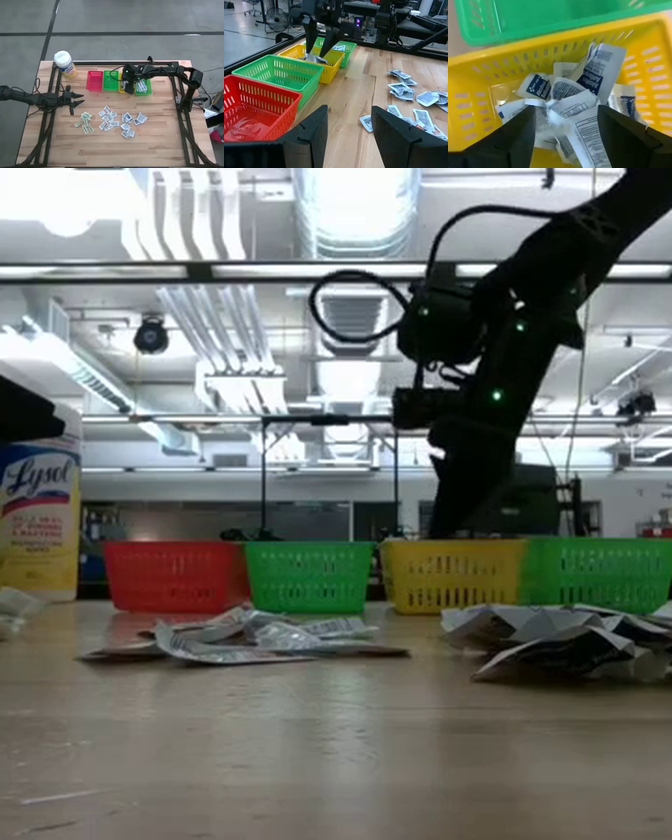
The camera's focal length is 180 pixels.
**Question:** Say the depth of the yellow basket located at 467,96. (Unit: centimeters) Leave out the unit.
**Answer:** 12.5

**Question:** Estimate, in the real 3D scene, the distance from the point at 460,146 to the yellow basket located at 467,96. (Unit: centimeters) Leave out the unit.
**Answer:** 3.5

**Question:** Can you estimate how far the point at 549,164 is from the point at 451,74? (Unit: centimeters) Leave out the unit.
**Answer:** 11.0

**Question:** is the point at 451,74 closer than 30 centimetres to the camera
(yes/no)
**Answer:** yes

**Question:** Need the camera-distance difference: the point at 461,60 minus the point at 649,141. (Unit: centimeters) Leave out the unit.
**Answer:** 4.3

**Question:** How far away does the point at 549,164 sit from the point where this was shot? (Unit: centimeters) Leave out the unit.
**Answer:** 15.9

